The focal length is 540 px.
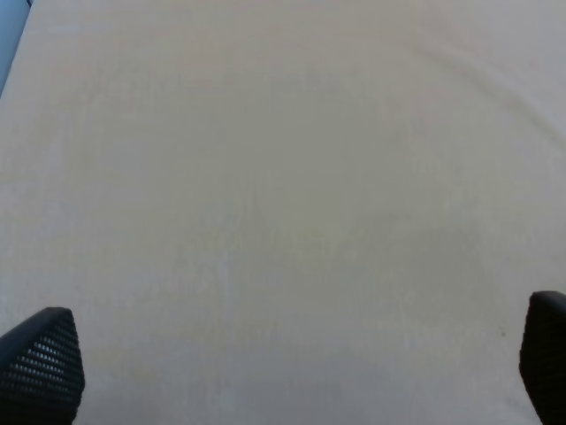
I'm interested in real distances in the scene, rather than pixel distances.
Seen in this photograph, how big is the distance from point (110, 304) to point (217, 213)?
0.102 metres

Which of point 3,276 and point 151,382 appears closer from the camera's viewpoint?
point 151,382

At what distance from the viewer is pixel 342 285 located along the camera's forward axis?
0.382 meters

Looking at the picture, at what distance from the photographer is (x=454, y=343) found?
0.357m

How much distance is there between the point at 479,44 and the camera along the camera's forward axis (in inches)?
19.96

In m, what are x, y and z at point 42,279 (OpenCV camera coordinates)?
(-0.177, 0.048, 0.397)

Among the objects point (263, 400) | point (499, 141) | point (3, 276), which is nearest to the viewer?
point (263, 400)

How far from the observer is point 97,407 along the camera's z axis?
34.6 cm

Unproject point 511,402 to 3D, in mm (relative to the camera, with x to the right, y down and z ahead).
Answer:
(139, 116, 336)

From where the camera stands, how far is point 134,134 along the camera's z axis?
1.537 ft

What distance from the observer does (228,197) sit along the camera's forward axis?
0.428 m

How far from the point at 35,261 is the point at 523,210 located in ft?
1.201

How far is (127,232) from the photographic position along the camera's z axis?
415 mm

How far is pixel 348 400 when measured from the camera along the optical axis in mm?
341

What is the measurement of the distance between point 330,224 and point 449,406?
0.490ft

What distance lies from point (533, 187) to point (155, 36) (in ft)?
1.226

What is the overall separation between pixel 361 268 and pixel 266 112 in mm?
170

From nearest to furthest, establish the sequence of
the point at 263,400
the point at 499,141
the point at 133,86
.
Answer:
the point at 263,400, the point at 499,141, the point at 133,86

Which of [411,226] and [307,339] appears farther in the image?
[411,226]

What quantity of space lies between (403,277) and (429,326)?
0.038 metres

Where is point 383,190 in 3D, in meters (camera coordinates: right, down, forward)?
(0.077, -0.018, 0.424)

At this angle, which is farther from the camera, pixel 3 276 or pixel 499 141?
pixel 499 141

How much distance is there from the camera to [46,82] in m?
0.508
